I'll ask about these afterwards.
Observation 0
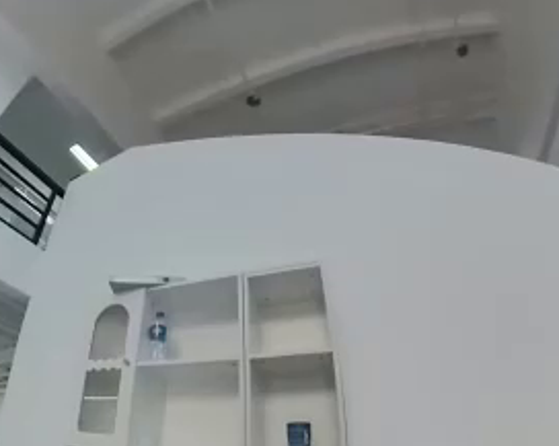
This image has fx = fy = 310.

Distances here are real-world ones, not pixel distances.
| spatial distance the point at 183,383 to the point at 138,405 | 9.7 in |
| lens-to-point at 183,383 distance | 41.7 in |
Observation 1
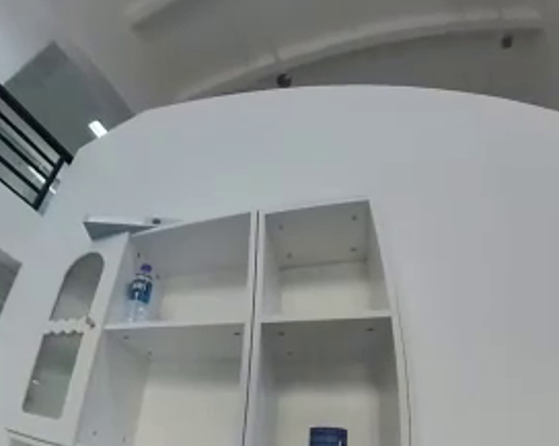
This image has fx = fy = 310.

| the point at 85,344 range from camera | 24.4 in |
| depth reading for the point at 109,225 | 33.5 in |
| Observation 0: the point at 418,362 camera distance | 38.4 in |
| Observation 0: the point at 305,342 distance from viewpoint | 44.1 in |
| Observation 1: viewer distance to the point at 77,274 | 31.6 in |
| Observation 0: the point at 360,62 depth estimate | 172.6 in |
